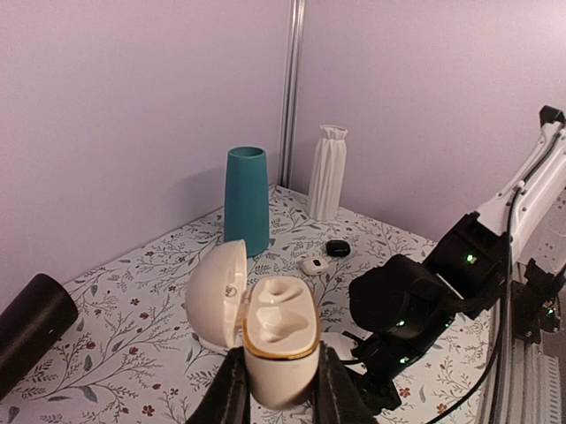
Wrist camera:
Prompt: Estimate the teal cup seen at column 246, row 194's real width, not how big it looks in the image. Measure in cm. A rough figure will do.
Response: About 8cm

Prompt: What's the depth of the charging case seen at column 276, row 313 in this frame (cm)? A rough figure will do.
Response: About 8cm

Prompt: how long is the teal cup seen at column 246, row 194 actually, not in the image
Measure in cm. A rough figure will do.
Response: About 20cm

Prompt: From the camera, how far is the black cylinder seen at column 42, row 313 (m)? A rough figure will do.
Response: About 0.32m

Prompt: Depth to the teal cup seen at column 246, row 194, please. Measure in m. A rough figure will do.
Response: About 0.56m

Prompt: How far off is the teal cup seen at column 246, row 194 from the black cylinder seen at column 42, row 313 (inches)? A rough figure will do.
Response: About 16in

